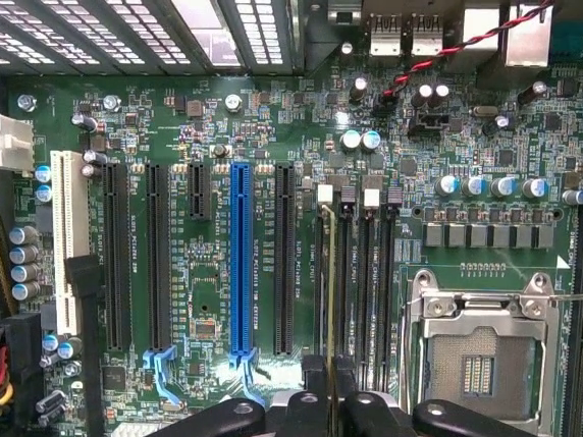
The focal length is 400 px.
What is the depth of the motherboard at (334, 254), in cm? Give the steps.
Physical size ≈ 26.7 cm
Edge pixels: (39, 272), (575, 241)
Apparent size = √((575 − 39)² + (272 − 241)²) = 537 px
Depth = focal length × physical size ÷ apparent size = 400 × 26.7 ÷ 537 = 19.9 cm
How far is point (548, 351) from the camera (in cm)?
19.6
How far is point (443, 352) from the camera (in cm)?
19.7
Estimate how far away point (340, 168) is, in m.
0.194
